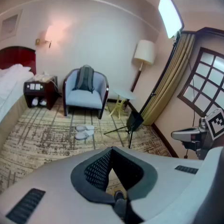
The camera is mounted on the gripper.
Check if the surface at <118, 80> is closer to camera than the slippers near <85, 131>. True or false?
false
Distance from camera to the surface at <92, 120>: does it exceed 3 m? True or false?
false
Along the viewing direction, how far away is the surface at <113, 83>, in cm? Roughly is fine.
171 cm
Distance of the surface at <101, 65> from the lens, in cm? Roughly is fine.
137 cm
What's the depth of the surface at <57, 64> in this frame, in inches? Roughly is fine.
43 in
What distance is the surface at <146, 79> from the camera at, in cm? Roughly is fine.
157 cm
